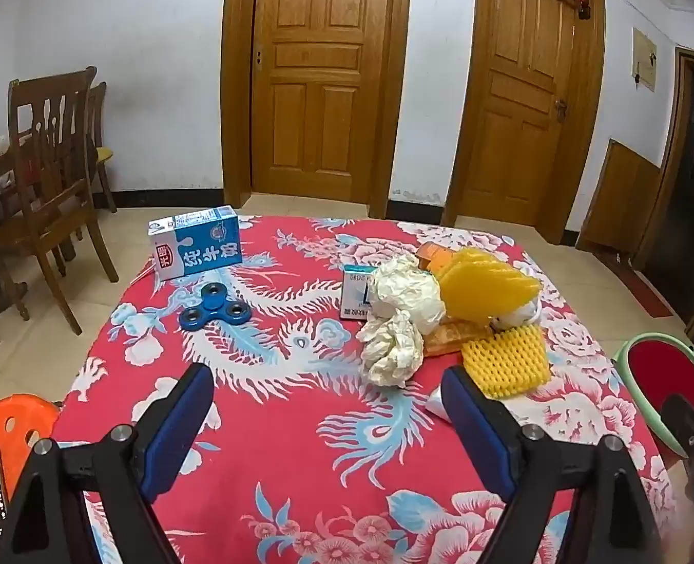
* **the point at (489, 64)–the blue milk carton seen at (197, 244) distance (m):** 2.01
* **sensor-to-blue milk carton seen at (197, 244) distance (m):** 0.33
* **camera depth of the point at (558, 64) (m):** 1.38
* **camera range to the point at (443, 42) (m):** 1.25
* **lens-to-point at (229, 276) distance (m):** 0.35
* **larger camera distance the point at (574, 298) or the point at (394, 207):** point at (394, 207)
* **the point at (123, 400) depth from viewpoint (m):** 0.20
